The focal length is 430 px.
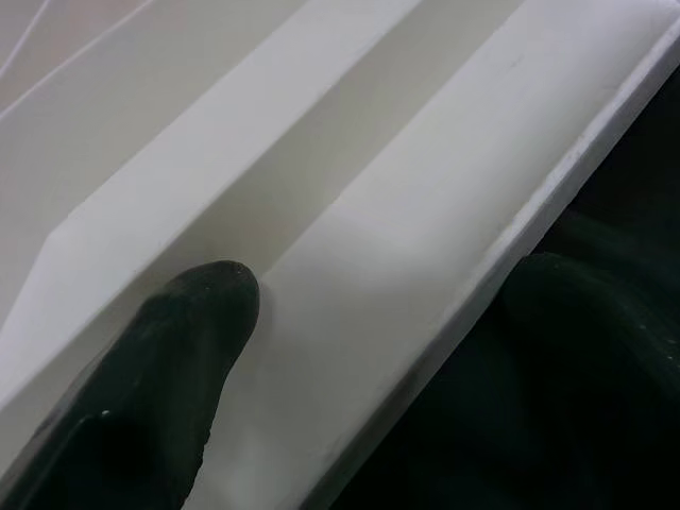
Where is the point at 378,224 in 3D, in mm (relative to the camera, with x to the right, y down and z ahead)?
(10, -8, 118)

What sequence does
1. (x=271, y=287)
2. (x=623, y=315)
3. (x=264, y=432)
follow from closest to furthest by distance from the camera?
(x=623, y=315), (x=264, y=432), (x=271, y=287)

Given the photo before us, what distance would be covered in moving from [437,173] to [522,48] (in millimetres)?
54

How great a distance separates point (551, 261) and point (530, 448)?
0.037 m

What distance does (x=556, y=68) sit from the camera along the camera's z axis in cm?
12.8

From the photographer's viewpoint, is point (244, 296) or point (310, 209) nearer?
point (244, 296)

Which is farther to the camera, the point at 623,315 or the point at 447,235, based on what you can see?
the point at 447,235

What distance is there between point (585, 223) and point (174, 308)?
9.1 cm

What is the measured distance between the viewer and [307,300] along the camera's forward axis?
11.3cm

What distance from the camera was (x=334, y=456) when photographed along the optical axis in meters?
0.076

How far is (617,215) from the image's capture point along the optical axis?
0.101 m

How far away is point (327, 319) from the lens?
0.108 meters

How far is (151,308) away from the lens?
6.7cm

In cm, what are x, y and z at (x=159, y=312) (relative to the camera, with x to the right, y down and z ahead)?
(-2.9, 1.0, 6.6)

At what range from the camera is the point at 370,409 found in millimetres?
73

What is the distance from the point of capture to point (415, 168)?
123 mm

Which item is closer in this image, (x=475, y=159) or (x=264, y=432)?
(x=264, y=432)

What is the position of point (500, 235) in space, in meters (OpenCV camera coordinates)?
(0.034, -0.004, 0.092)

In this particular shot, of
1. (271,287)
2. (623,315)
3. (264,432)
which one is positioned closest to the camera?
(623,315)

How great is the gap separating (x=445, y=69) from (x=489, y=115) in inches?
0.89

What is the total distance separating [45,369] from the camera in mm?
84

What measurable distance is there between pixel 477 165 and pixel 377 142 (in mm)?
32
